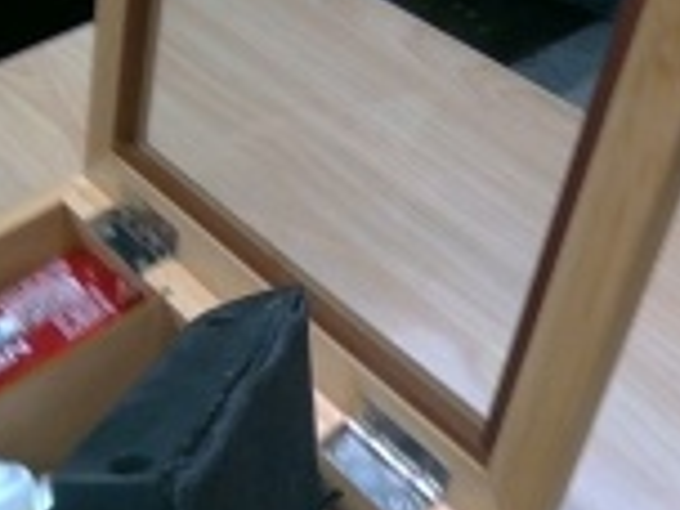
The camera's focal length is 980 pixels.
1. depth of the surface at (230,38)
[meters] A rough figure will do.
0.34 meters.
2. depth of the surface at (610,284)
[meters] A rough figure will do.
0.21 meters.
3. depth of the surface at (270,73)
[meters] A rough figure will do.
0.33 meters.
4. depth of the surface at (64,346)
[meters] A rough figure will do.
0.33 meters.
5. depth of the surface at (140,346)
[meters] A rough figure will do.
0.33 meters.
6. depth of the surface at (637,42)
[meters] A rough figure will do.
0.19 meters.
